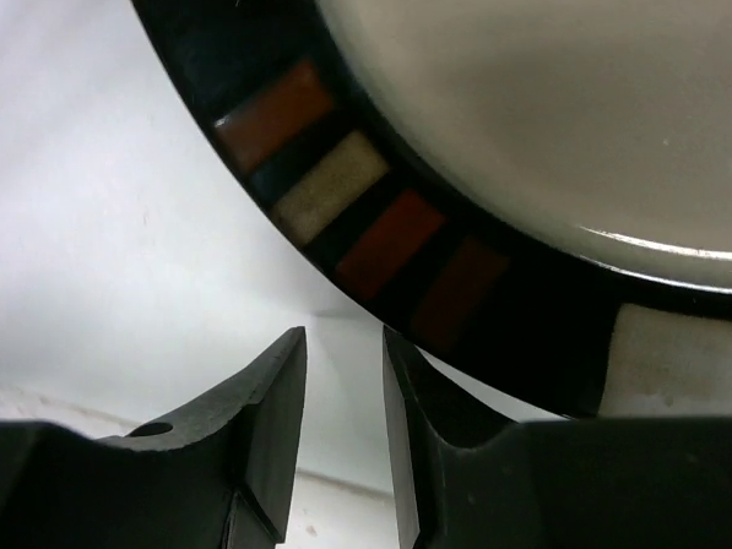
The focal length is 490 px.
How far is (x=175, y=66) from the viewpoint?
4.33 inches

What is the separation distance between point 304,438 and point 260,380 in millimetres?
110

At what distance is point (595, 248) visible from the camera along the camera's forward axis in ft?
0.341

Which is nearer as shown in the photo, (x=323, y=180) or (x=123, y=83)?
(x=323, y=180)

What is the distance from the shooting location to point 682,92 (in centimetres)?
8.5

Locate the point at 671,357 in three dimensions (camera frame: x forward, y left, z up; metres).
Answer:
(0.104, -0.066, -0.018)

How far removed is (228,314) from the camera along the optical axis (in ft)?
0.577

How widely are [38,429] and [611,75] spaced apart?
9.8 cm

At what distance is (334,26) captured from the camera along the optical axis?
0.103 m

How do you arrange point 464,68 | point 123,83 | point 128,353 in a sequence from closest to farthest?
point 464,68
point 123,83
point 128,353

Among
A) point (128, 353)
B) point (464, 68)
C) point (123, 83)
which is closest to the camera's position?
point (464, 68)

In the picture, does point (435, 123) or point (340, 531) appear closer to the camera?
point (435, 123)

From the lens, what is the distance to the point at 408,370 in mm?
104

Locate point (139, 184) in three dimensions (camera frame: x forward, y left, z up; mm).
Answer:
(160, 76, 30)

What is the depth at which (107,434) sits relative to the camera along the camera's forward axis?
0.278 meters

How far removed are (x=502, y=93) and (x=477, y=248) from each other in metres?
0.033

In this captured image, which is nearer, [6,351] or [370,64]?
[370,64]

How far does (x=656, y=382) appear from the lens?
107 mm

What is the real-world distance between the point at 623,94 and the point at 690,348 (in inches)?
2.18

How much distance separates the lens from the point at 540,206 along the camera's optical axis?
105 millimetres

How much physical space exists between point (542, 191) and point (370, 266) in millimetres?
42

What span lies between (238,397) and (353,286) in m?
0.042

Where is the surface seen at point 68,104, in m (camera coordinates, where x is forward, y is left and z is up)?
(0.154, 0.096, 0.055)
